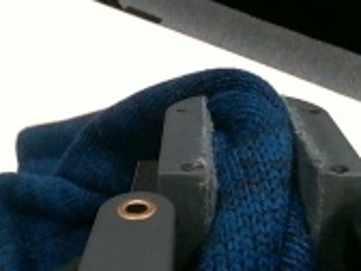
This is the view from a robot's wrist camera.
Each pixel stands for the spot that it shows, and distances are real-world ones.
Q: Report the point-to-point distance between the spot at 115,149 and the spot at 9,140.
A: Around 8.8 inches.
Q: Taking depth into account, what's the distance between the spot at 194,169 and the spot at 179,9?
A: Around 62.7 inches.
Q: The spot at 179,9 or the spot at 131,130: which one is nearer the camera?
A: The spot at 131,130.
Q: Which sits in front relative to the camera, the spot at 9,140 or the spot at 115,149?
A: The spot at 115,149.
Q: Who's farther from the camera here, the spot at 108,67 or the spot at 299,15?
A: The spot at 299,15.
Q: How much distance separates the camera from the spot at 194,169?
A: Around 3.2 inches.
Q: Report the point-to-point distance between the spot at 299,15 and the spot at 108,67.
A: Around 38.9 inches.
